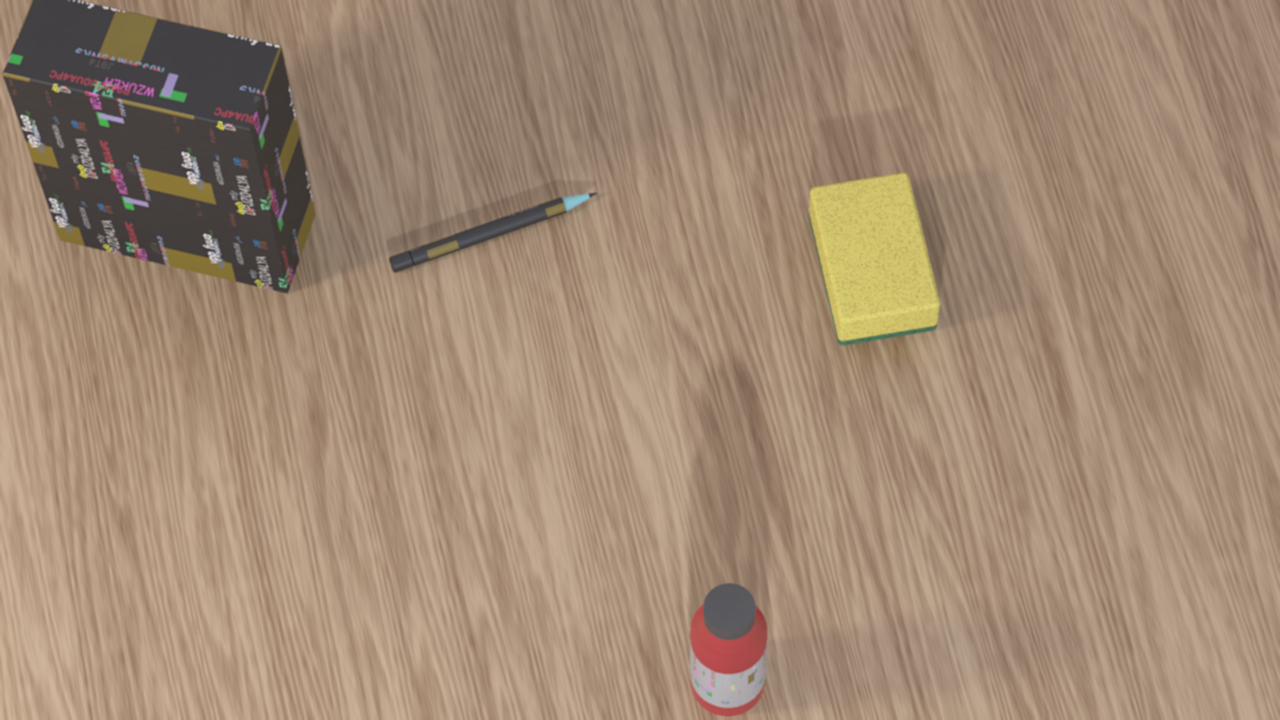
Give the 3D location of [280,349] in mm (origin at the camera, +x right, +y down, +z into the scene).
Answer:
(-227, -7, 2152)

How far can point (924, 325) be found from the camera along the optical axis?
2142 mm

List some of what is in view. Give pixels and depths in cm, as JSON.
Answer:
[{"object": "sponge", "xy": [873, 259], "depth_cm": 213.5}, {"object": "pen", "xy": [485, 232], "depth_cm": 217.6}]

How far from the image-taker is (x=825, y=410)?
212.8cm

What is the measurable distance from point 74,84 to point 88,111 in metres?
0.024

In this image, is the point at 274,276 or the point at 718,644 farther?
the point at 274,276

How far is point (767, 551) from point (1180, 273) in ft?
1.071

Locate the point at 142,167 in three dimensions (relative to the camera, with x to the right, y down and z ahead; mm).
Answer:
(-301, -116, 2064)

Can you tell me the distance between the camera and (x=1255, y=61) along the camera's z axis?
2.236 meters

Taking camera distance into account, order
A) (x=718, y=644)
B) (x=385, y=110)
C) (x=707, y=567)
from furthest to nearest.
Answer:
(x=385, y=110) > (x=707, y=567) > (x=718, y=644)

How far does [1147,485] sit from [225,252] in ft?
1.940

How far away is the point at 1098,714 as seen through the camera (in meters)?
2.036

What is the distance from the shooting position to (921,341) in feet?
7.048

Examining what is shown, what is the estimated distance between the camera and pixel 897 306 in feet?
6.957

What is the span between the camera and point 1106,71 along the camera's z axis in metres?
2.235

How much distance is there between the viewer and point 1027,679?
2046 mm

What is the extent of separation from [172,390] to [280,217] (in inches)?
5.26

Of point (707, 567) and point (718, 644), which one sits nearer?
point (718, 644)
